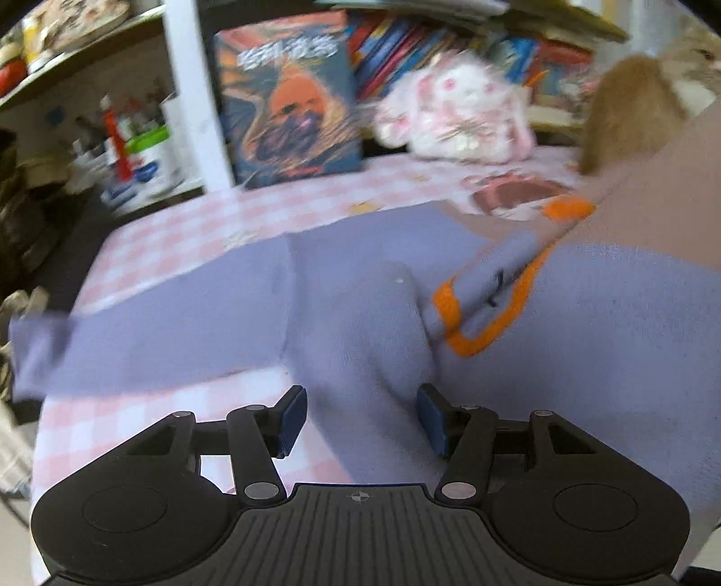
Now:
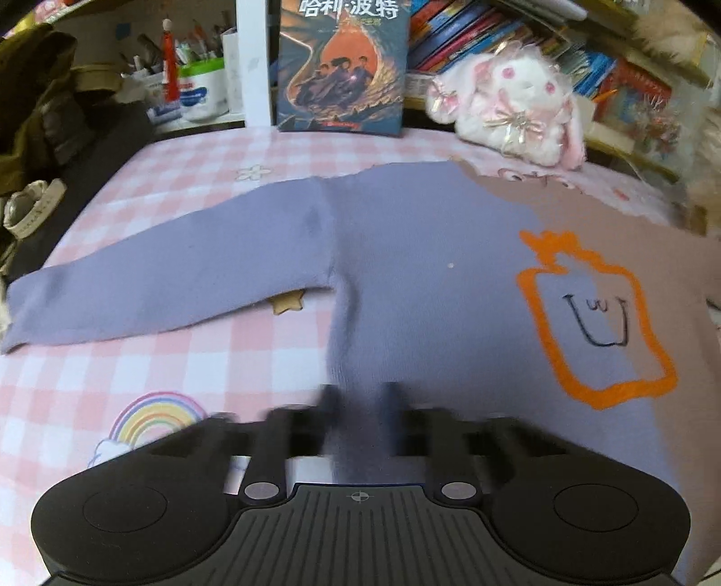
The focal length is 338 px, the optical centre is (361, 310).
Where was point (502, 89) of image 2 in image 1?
[446, 101]
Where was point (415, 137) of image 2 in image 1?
[376, 167]
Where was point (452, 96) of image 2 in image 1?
[400, 119]
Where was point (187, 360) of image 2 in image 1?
hidden
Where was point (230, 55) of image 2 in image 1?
[176, 122]
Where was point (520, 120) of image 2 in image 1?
[470, 127]
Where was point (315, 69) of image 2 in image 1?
[267, 121]
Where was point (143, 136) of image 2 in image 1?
[105, 224]
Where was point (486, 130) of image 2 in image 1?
[440, 143]
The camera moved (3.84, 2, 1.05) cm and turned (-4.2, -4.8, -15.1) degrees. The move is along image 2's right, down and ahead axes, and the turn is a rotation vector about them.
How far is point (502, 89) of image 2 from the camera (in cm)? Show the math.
Match in image 1: (446, 101)
Lens distortion: too large to triangulate
Depth by eye ≈ 34.6 cm
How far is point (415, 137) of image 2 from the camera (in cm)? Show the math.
Match in image 1: (376, 167)
Lens distortion: too large to triangulate
Depth by eye ≈ 41.1 cm
